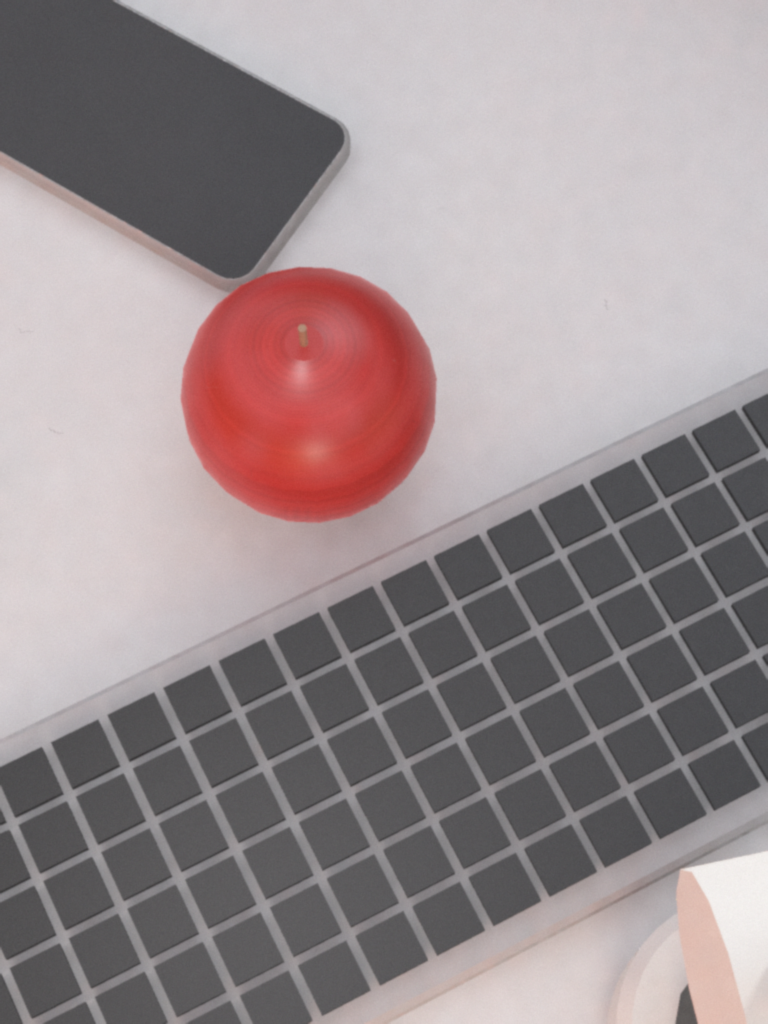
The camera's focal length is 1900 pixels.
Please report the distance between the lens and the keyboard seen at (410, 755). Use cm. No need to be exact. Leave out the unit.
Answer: 58
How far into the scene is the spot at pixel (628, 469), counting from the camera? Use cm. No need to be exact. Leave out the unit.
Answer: 61
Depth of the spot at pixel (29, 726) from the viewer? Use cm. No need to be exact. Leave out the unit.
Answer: 59
